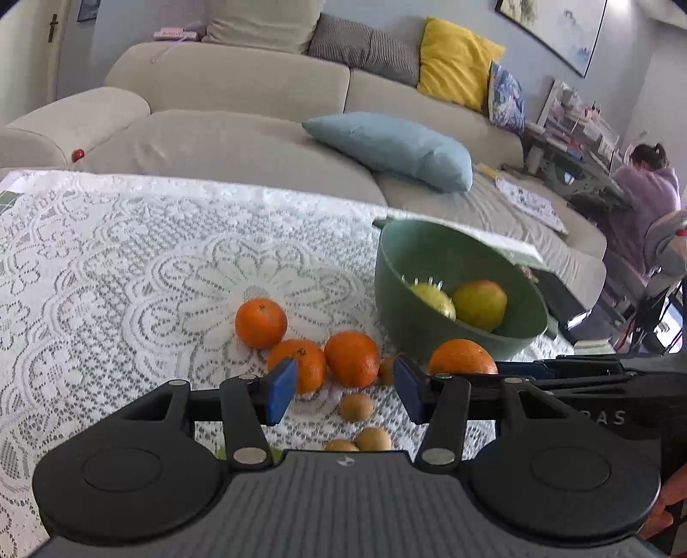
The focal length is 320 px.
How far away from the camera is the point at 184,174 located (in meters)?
0.499

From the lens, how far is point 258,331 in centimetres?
24.1

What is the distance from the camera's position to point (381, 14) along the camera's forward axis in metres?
1.026

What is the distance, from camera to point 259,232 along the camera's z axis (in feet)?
1.320

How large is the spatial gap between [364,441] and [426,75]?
142.4 cm

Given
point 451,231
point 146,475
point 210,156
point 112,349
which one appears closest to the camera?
point 146,475

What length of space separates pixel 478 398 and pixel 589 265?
4.035ft

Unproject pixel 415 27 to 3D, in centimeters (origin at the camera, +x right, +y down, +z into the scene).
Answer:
(32.0, -118.7, 108.2)

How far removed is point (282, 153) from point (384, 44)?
0.872 meters

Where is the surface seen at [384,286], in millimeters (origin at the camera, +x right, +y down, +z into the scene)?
(34, -1, 280)

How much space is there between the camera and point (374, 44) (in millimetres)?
1041

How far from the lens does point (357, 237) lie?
1.519 feet

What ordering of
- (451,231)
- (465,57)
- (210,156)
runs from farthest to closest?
(465,57) → (210,156) → (451,231)

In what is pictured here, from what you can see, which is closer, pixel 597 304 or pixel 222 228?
pixel 222 228

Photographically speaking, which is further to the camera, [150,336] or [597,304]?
[597,304]

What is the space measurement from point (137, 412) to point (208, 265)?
27.4 cm

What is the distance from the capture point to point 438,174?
2.342 feet

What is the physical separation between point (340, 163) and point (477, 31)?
1.236m

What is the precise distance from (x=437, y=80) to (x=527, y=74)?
2.196 ft

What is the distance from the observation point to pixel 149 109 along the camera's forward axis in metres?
0.876

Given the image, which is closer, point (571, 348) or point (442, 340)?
point (442, 340)

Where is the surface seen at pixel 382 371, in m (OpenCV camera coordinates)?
(0.031, 0.071, 0.259)

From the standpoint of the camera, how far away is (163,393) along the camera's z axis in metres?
0.084
